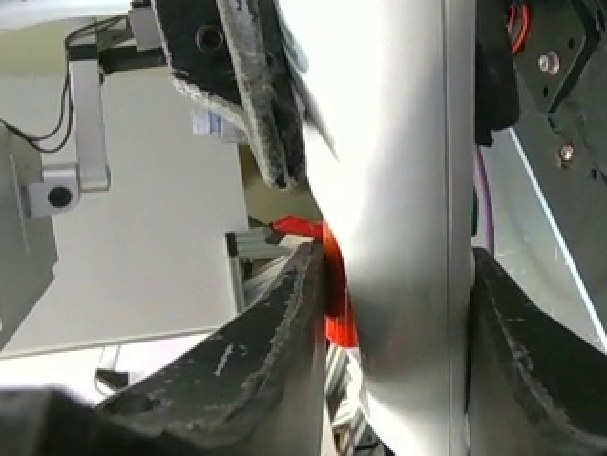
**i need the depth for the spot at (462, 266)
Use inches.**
4.1 inches

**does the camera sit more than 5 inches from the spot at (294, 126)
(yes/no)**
no

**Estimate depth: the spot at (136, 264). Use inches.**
97.3 inches

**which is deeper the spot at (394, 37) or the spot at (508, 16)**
the spot at (508, 16)

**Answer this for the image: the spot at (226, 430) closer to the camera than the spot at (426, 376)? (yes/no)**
yes

